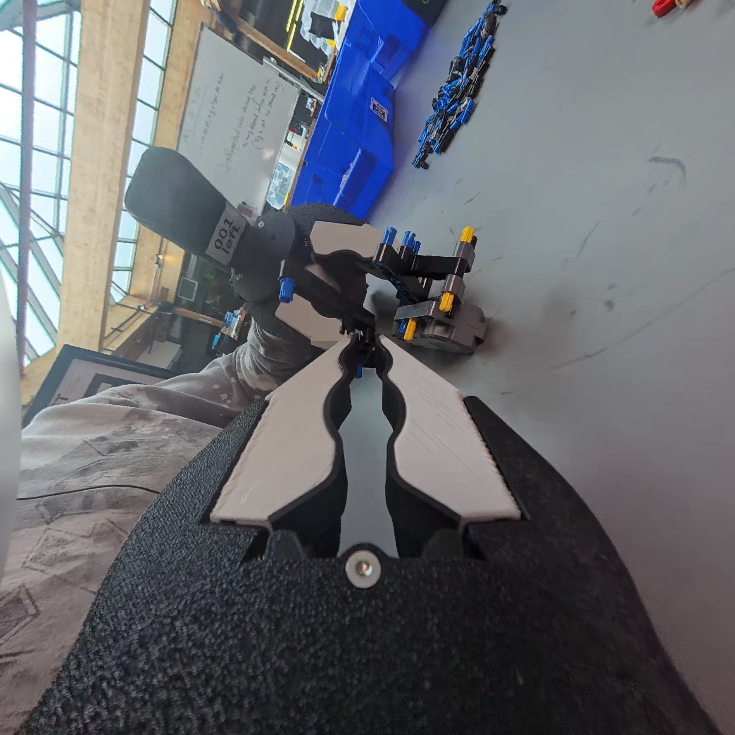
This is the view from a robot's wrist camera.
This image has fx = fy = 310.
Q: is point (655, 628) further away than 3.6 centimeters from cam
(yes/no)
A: yes
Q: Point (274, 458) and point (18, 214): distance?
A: About 693.8 centimeters.
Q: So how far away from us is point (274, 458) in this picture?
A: That's 7.6 centimeters.
